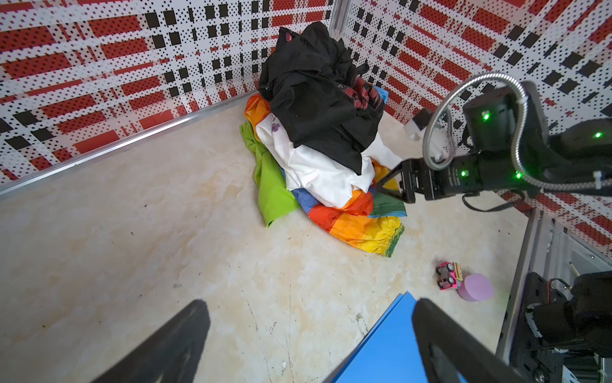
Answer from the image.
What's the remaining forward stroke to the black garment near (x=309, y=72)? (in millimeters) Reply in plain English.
To be level with the black garment near (x=309, y=72), the gripper must still advance 324 millimetres.

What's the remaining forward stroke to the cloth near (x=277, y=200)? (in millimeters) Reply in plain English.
Moving straight along its axis, the tool tip reaches the level of the cloth near (x=277, y=200) after 284 millimetres.

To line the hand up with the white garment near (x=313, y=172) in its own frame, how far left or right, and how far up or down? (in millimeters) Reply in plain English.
The in-plane displacement from the gripper axis to the white garment near (x=313, y=172) amounts to 11 millimetres right and 56 millimetres down.

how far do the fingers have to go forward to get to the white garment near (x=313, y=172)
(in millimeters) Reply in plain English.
Ignoring sideways offset, the white garment near (x=313, y=172) is ahead of the fingertips along the gripper's axis by 285 millimetres.

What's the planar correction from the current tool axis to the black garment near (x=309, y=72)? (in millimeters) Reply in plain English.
Lining up the fingers on the black garment near (x=309, y=72) means moving them 4 millimetres right and 89 millimetres up.

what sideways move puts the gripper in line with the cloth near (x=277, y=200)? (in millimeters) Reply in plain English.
Measured sideways from the fingers, the position of the cloth near (x=277, y=200) is 55 millimetres left.

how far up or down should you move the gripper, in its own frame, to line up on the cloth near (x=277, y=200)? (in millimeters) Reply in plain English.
The up/down offset of the cloth near (x=277, y=200) from the tool axis, in the gripper's own frame, is 107 millimetres down.

